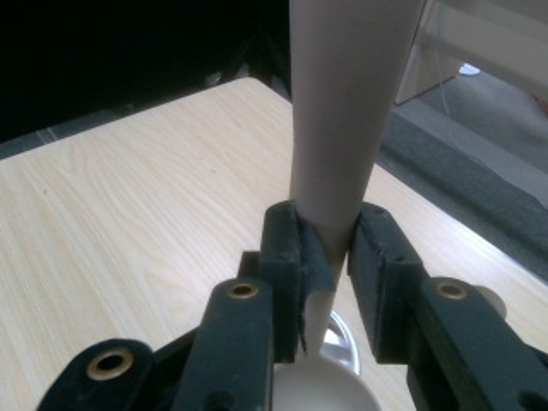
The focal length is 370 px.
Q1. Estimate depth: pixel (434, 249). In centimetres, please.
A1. Somewhere near 45.7 centimetres.

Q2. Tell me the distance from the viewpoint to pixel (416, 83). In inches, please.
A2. Roughly 70.9 inches from the viewpoint.

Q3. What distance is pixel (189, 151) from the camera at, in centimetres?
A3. That's 54.9 centimetres.

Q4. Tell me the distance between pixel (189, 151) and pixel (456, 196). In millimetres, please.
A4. Straight line: 1253 millimetres.

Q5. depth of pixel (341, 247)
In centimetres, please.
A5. Approximately 10.0 centimetres.

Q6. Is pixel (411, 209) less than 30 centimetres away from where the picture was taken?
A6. No

